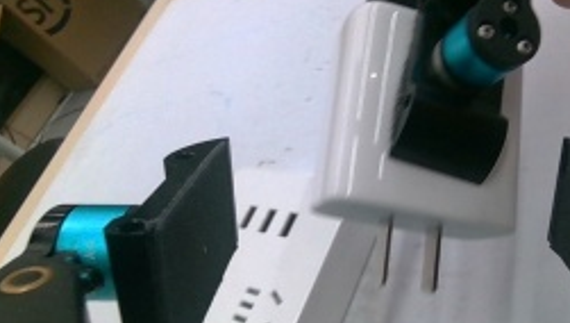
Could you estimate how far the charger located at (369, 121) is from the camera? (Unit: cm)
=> Estimated at 11.3 cm.
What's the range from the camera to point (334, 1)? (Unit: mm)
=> Estimated at 398 mm.
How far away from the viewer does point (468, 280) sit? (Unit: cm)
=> Estimated at 19.7 cm.
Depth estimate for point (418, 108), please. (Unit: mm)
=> 104 mm from the camera.
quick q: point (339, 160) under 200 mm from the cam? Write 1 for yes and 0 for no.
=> 1
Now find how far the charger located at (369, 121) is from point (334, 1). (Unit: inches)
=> Best guess: 12.2 in.
